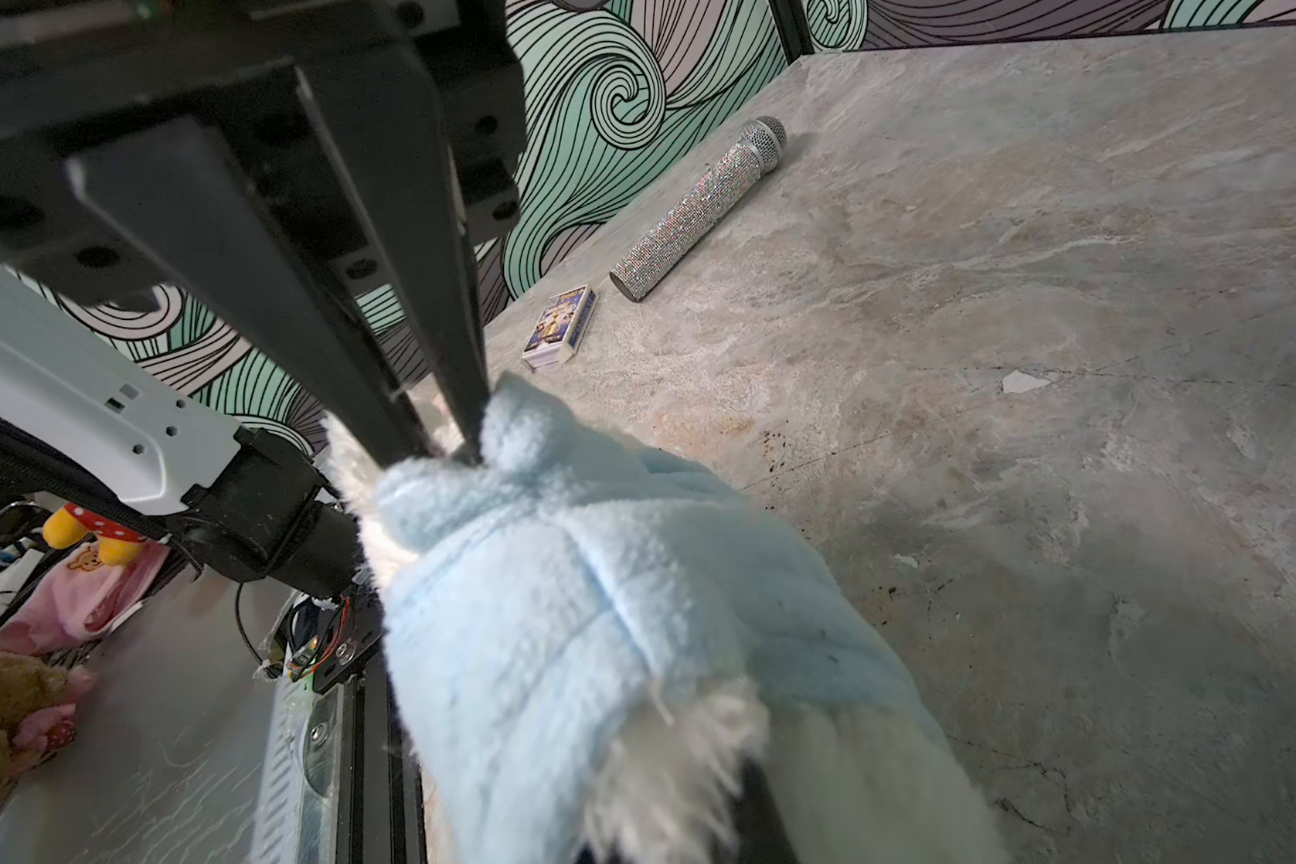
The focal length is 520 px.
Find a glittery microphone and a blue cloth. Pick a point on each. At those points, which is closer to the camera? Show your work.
Glittery microphone: pixel (750, 159), depth ≈ 52.9 cm
Blue cloth: pixel (601, 581), depth ≈ 6.8 cm
Depths: 6.8 < 52.9
Answer: blue cloth
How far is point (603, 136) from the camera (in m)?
0.70
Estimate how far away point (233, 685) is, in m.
0.46
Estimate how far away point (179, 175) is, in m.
0.08
